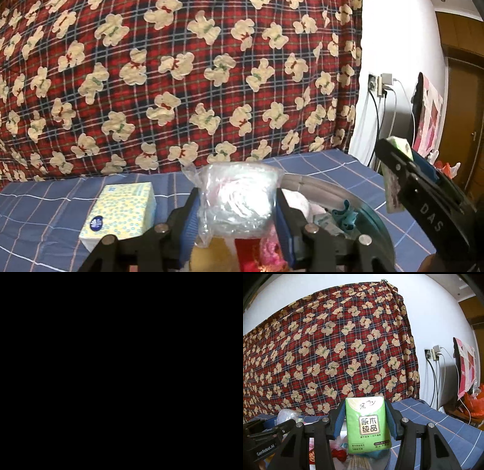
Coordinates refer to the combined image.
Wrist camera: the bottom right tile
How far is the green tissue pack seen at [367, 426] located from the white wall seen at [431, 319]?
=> 0.944 meters
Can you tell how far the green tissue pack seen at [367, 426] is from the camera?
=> 0.091 meters
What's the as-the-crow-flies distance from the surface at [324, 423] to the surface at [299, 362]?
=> 0.443 meters
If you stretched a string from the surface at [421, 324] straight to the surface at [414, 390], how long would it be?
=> 0.513 meters
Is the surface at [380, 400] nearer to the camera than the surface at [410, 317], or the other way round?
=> the surface at [380, 400]
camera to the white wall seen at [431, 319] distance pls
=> 0.540 meters
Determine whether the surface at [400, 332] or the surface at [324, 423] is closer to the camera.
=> the surface at [324, 423]
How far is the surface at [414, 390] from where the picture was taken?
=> 0.497 meters
